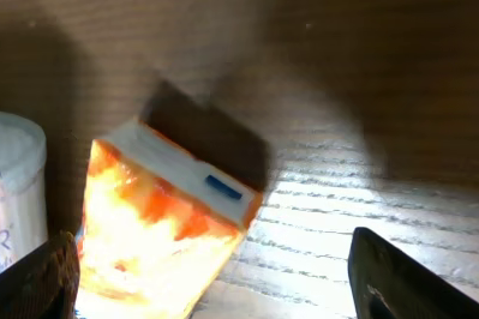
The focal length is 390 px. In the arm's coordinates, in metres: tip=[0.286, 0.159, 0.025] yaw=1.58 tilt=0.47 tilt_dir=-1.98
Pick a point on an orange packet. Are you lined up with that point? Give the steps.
Orange packet: pixel (168, 210)
Spot straight below the gripper: (225, 240)
Offset right in the picture ≈ -0.016 m
Offset up in the picture ≈ 0.007 m
Picture right, in the arm's axes = (cos(yaw), sin(yaw)) = (cos(1.58), sin(1.58)) = (-0.009, 1.000)
Picture up, in the arm's axes = (-sin(yaw), cos(yaw)) = (-1.000, -0.009)
Move = offset right × picture right + offset up × picture up = -0.016 × (-0.009, 1.000) + 0.007 × (-1.000, -0.009) = (-0.007, -0.016) m
New position = tip + move = (0.286, 0.159) + (-0.007, -0.016) = (0.279, 0.143) m
Distance to move = √((-0.007)² + (-0.016)²) = 0.017 m
Lined up (within 0.02 m)? 0.017 < 0.02, so yes
